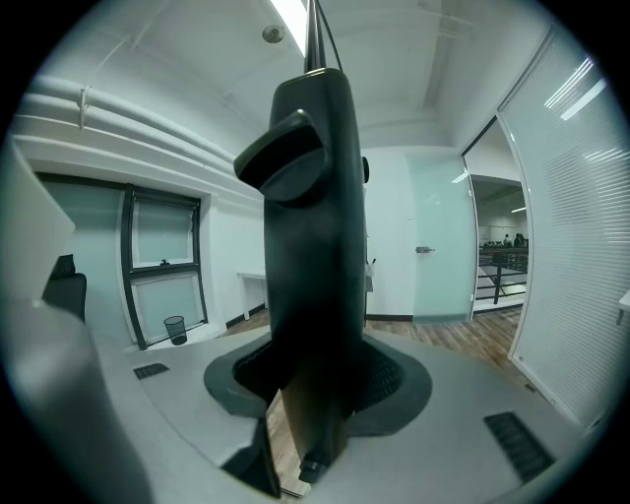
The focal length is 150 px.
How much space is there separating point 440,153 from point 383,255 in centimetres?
169.7

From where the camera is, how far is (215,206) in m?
1.60

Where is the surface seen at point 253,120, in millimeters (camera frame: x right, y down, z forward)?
(-1056, -2220, 1902)

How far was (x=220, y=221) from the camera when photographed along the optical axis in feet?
5.74

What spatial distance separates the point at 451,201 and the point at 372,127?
1652 mm

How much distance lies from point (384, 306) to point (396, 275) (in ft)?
1.54

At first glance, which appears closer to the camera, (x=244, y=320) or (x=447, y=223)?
(x=447, y=223)

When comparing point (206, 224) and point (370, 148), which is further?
point (370, 148)

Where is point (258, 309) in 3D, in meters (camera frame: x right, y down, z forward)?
(-0.991, 0.980, 2.363)

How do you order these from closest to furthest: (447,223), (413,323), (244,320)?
1. (447,223)
2. (413,323)
3. (244,320)

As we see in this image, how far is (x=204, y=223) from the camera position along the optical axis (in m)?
1.59

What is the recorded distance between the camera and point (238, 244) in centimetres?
204.3

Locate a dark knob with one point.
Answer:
(283,157)

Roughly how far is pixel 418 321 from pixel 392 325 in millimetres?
398

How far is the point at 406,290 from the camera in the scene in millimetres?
1768

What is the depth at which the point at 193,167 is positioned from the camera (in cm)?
121.2

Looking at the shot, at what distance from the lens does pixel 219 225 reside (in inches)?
67.74

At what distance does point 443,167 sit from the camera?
1478 millimetres
